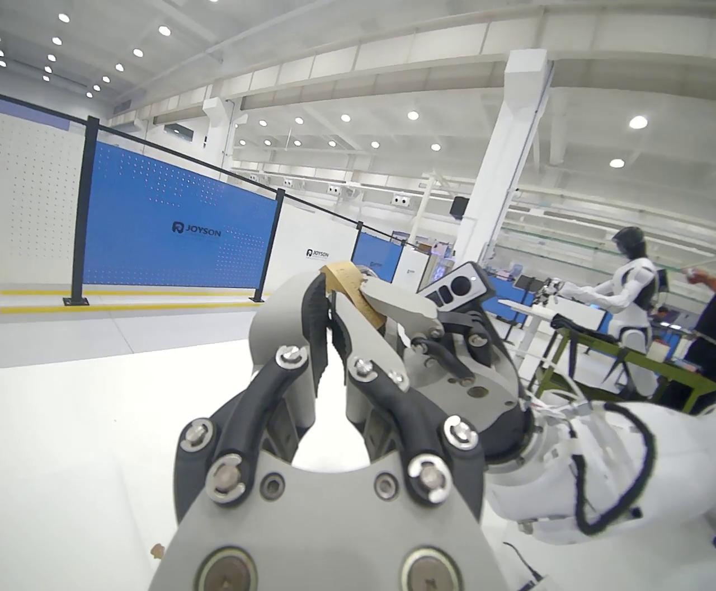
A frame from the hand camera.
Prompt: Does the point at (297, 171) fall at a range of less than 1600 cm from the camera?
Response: Yes.

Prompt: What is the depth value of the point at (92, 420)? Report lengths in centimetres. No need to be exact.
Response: 32

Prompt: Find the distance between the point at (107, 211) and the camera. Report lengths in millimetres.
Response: 1651

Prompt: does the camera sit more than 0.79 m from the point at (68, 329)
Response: Yes.

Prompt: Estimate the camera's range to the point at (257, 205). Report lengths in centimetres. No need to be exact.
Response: 244

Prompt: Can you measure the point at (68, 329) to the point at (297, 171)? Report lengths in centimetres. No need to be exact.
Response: 679

